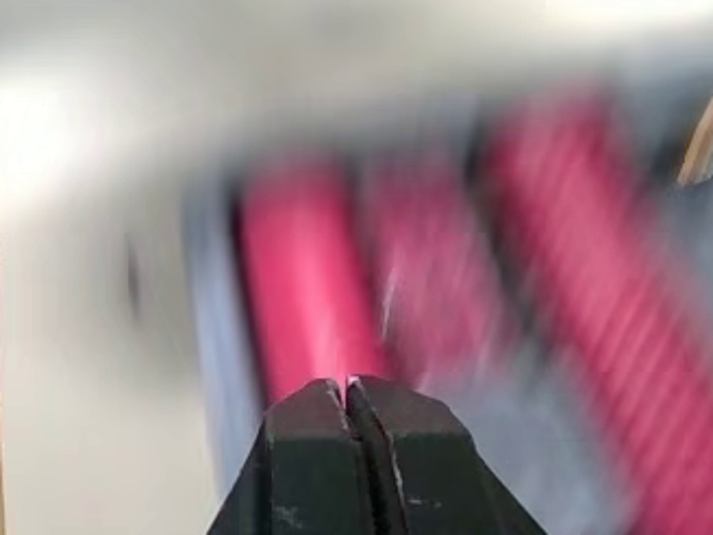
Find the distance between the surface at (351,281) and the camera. 15.7 cm
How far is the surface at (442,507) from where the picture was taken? 6.7 cm
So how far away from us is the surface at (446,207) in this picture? 16.3 cm
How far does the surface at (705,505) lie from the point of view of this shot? 13.2 cm
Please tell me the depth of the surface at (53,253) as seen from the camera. 18.9 cm
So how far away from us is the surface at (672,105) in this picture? 16.8 cm
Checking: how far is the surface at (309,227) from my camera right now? 16.3 cm
